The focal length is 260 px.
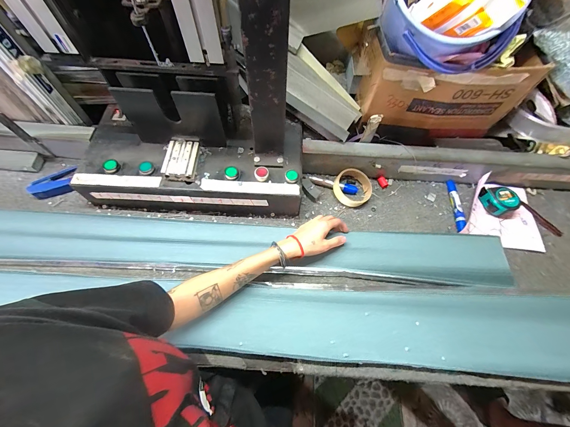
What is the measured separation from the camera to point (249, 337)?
0.440 m

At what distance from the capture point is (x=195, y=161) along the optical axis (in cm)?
50.4

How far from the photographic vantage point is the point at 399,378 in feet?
1.429

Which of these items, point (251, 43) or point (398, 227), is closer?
point (251, 43)

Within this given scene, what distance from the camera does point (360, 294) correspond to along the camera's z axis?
477 mm

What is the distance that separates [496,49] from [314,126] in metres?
0.335

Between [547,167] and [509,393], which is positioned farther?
[509,393]

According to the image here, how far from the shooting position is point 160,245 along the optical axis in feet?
1.662

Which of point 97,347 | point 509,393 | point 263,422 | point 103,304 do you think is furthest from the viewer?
point 509,393

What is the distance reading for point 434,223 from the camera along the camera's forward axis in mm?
578

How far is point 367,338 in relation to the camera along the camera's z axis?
1.454ft

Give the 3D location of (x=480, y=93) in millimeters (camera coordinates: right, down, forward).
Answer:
(385, -237, 506)

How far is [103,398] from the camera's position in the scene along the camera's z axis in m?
0.206

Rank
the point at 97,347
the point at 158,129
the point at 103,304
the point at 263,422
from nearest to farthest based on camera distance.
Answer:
the point at 97,347
the point at 103,304
the point at 263,422
the point at 158,129

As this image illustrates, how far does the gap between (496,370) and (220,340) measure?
464mm

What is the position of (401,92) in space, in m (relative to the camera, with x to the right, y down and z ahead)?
(0.237, -0.245, 0.521)

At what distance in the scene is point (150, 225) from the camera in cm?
52.1

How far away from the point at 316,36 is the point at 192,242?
53.8 cm

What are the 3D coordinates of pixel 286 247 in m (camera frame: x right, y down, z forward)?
(0.003, 0.060, 0.458)

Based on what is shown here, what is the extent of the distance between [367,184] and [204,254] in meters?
0.393

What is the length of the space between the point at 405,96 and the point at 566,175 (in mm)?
413

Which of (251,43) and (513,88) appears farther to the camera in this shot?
(513,88)

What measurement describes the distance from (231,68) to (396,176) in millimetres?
431
